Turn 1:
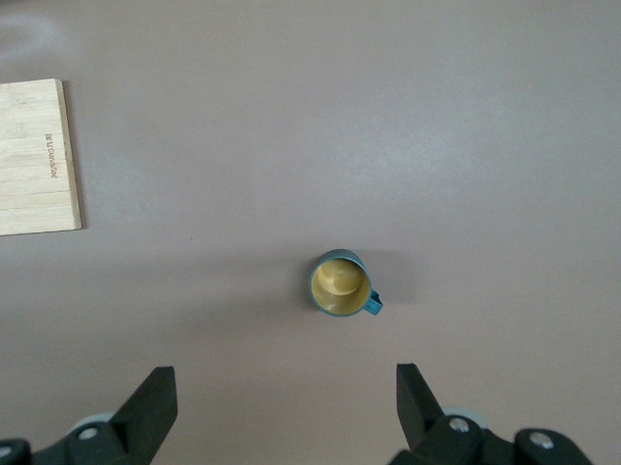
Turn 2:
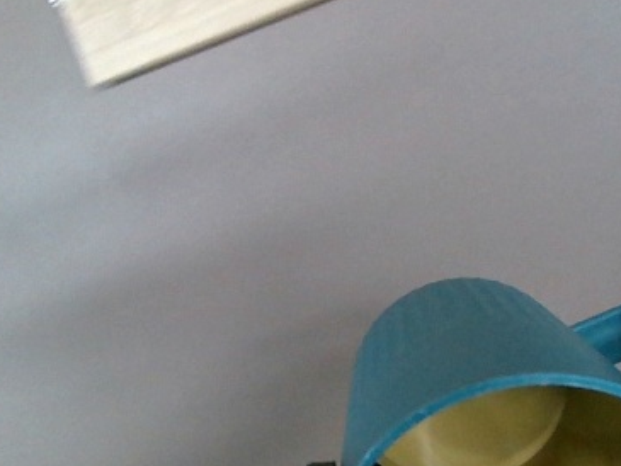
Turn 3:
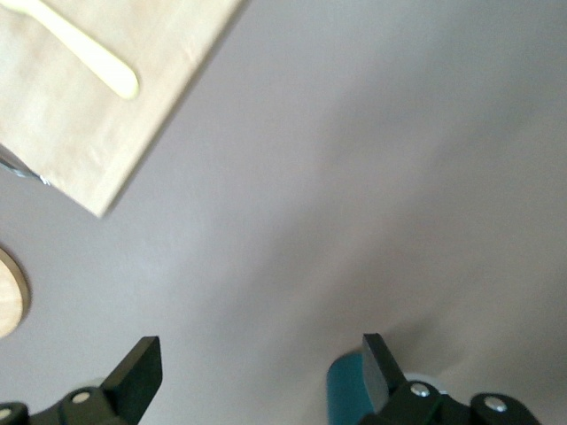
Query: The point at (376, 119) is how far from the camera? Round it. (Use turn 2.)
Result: 45 cm
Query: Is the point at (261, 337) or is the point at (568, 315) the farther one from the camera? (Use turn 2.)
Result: the point at (261, 337)
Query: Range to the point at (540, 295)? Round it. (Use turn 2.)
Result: 44 cm
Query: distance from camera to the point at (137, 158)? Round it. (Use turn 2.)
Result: 51 cm
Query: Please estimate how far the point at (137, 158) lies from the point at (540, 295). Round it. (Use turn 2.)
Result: 31 cm
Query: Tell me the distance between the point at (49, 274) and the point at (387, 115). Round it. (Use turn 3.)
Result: 40 cm
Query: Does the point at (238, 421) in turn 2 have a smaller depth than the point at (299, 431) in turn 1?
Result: yes
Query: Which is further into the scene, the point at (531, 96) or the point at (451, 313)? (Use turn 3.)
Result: the point at (451, 313)
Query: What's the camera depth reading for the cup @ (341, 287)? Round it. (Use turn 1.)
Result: 59 cm
